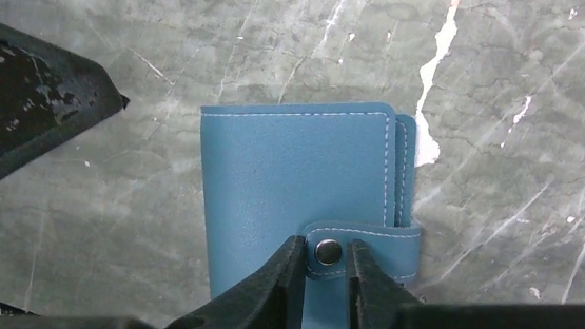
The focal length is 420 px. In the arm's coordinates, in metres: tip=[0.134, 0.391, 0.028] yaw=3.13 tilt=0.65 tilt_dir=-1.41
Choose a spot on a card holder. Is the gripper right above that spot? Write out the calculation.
Card holder: pixel (322, 172)
Going straight down, the gripper lands at: (334, 245)
Gap right in the picture ≈ -0.005 m
Gap up in the picture ≈ 0.026 m
Picture right, in the arm's axes = (cos(yaw), sin(yaw)) = (cos(3.13), sin(3.13)) = (-1.000, 0.012)
Picture up, in the arm's axes = (-sin(yaw), cos(yaw)) = (-0.012, -1.000)
Move = gap right × picture right + gap up × picture up = -0.005 × (-1.000, 0.012) + 0.026 × (-0.012, -1.000) = (0.005, -0.026) m
Goal = tip + move = (0.134, 0.391) + (0.005, -0.026) = (0.139, 0.365) m
Distance to move = √(0.005² + (-0.026)²) = 0.026 m
Lined up (within 0.02 m)? 0.026 ≥ 0.02, so no
